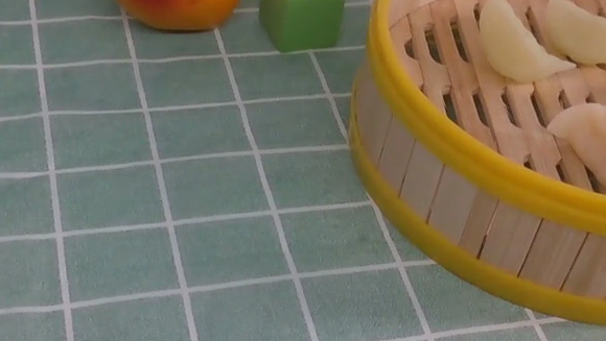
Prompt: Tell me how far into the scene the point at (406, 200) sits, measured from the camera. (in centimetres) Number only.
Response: 41.4

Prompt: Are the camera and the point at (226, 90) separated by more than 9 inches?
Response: yes

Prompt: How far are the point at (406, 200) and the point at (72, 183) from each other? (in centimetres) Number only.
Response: 15.1

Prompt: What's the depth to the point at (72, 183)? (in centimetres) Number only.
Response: 42.5

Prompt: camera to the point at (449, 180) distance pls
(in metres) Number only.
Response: 0.388

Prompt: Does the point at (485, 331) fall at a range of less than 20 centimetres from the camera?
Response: no

